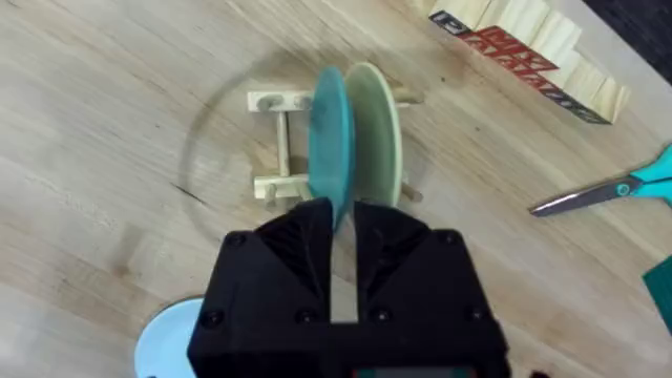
the cream-yellow plate at x=374, y=132 depth (from camera) ... 230 mm.
the dish rack at x=280, y=147 distance from lens ... 302 mm.
the point at x=125, y=171 range from camera ... 297 mm.
estimated depth of the point at x=189, y=189 ... 307 mm.
